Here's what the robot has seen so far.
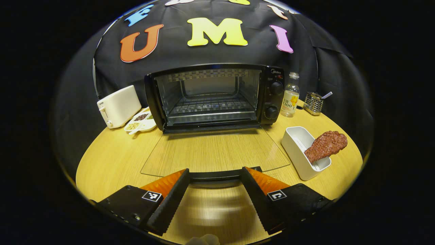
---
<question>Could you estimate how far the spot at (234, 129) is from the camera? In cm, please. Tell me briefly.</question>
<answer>The spot at (234, 129) sits about 28.3 cm away.</answer>
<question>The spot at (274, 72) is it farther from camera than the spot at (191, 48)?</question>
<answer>No</answer>
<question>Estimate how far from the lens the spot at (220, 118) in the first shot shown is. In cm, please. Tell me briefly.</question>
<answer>29.2 cm, roughly.</answer>
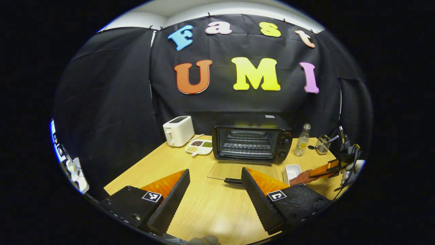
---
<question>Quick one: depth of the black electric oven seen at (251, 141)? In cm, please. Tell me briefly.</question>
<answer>Somewhere near 56.5 cm.</answer>
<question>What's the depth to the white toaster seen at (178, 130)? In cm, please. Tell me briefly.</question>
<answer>The depth is 59.5 cm.</answer>
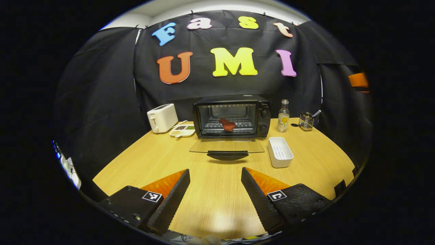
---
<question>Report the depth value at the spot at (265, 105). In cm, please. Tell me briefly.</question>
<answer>I'd estimate 39.8 cm.</answer>
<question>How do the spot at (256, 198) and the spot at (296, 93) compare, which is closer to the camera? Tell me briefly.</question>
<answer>The closer one is the spot at (256, 198).</answer>
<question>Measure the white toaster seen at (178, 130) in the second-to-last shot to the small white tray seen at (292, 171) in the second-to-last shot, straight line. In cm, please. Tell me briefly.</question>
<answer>About 61.8 cm.</answer>
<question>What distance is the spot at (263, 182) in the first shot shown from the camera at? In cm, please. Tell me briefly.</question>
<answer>9.5 cm from the camera.</answer>
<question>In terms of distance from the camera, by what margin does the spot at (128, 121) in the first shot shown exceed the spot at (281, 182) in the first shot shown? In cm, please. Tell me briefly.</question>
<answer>28.8 cm more distance.</answer>
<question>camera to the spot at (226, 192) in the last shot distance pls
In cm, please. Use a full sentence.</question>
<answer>The spot at (226, 192) in the last shot sits about 23.4 cm away.</answer>
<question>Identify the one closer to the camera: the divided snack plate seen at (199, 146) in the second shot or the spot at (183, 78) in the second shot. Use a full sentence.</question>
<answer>The divided snack plate seen at (199, 146) in the second shot is closest.</answer>
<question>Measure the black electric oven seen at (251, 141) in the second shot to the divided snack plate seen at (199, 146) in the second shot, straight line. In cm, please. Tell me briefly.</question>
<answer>Straight line: 29.1 cm.</answer>
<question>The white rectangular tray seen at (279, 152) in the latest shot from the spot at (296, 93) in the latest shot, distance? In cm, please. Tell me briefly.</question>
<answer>About 67.8 cm, straight-line.</answer>
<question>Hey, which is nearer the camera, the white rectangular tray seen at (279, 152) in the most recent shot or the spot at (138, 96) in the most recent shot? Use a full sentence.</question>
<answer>It looks like the white rectangular tray seen at (279, 152) in the most recent shot is nearer.</answer>
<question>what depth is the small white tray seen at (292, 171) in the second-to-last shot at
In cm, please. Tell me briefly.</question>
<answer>Depth: 33.1 cm.</answer>
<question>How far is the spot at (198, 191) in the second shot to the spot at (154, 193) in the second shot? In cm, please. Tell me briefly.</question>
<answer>Straight line: 31.7 cm.</answer>
